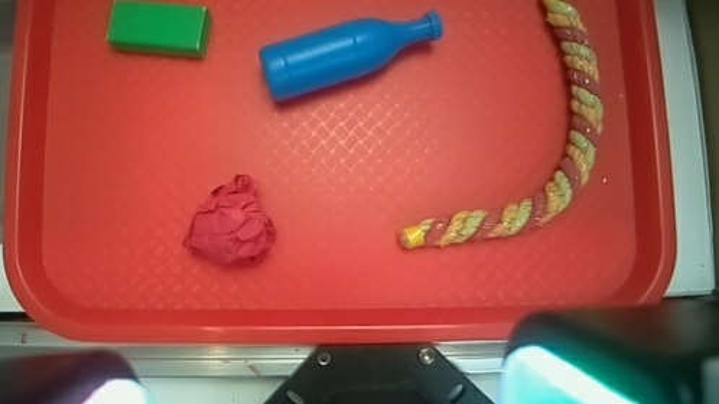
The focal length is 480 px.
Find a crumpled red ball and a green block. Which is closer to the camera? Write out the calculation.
Crumpled red ball: pixel (233, 224), depth ≈ 24.9 cm
Green block: pixel (156, 28), depth ≈ 28.3 cm
Comparison: 24.9 < 28.3
Answer: crumpled red ball
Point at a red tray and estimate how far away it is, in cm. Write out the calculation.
Position in the image: (328, 293)
Edge pixels: (12, 105), (663, 105)
Span in the image = 663 − 12 = 651 px
Real span ≈ 40.4 cm
Distance from the camera = focal length × real span ÷ span in the image = 480 × 40.4 ÷ 651 = 29.8 cm
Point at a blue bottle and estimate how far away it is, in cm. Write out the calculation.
Position in the image: (340, 55)
Edge pixels: (264, 77), (443, 24)
Span in the image = √((443 − 264)² + (77 − 24)²) = 187 px
Real span ≈ 10.8 cm
Distance from the camera = focal length × real span ÷ span in the image = 480 × 10.8 ÷ 187 = 27.7 cm
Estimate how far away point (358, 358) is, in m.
0.270
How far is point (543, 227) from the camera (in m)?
0.288
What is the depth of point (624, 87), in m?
0.296
